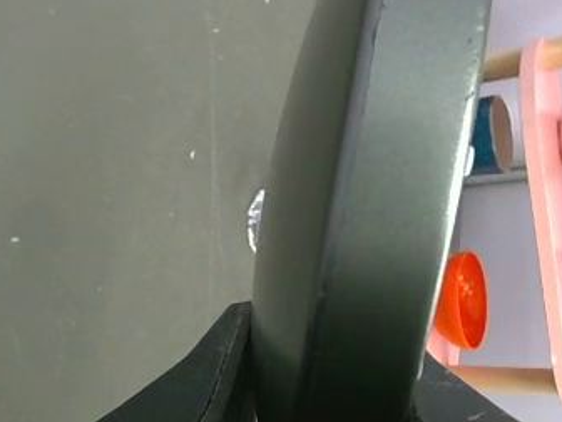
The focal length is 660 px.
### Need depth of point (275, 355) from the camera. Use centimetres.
Close to 8.6 centimetres.

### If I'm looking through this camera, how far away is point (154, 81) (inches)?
The camera is 18.0 inches from point (154, 81).

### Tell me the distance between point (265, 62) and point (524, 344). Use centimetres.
I get 59.2 centimetres.

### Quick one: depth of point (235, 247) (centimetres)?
It's about 51.7 centimetres away.

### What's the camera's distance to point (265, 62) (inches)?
22.7 inches.

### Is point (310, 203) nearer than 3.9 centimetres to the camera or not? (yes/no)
No

